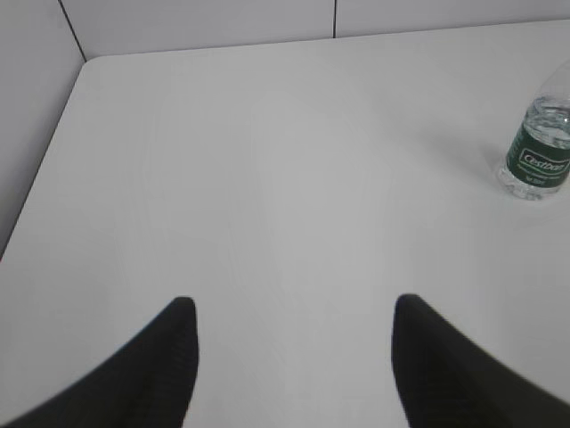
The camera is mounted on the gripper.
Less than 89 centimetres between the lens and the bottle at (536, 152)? Yes
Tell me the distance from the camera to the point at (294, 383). 31.2 centimetres
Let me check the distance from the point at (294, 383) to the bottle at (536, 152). 26.8 centimetres
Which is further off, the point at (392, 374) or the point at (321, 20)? The point at (321, 20)
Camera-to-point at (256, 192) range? 44.0 centimetres
